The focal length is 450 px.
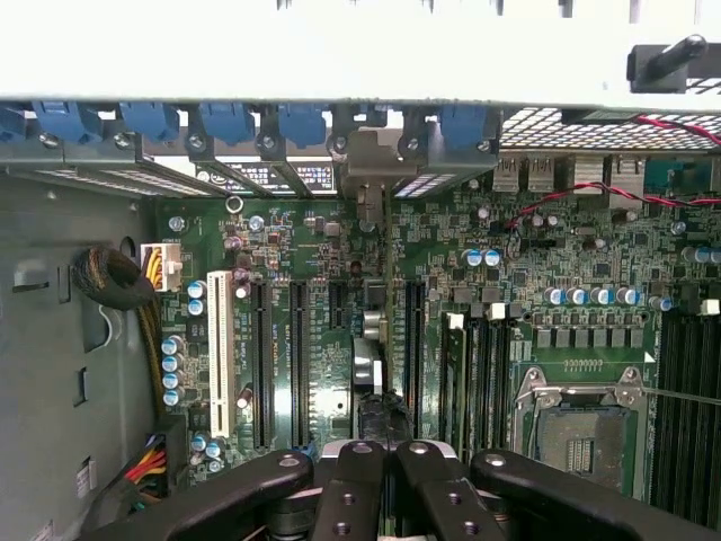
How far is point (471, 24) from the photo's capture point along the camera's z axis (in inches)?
3.31

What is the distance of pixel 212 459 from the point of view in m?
0.241

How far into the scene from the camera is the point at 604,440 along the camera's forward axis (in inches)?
9.75

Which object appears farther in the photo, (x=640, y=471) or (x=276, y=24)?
(x=640, y=471)

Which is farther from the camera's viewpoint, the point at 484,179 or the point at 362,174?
the point at 484,179

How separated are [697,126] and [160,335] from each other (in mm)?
242

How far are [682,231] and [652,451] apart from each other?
4.91 inches

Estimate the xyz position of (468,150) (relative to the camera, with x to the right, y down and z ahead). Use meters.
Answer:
(0.031, -0.036, 0.126)

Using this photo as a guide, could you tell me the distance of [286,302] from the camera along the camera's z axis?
237 millimetres

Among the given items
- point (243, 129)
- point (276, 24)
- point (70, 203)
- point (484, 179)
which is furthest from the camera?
point (484, 179)

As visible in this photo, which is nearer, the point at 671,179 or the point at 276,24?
the point at 276,24

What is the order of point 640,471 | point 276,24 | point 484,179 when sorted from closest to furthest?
1. point 276,24
2. point 484,179
3. point 640,471

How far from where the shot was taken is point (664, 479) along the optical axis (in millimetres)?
250

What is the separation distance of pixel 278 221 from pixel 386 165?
4.64 inches

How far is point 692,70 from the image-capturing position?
0.286ft

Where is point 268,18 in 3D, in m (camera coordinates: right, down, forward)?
(-0.017, -0.048, 0.082)

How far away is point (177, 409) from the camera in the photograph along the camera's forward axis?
23.8 centimetres

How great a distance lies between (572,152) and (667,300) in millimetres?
104

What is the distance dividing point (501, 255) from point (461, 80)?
0.167 meters

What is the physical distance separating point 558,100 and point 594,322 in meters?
0.190

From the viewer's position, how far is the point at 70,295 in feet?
0.566

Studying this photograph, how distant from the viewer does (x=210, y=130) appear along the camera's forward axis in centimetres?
11.4

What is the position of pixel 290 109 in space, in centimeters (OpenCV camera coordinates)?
(-1.7, -4.1, 11.1)
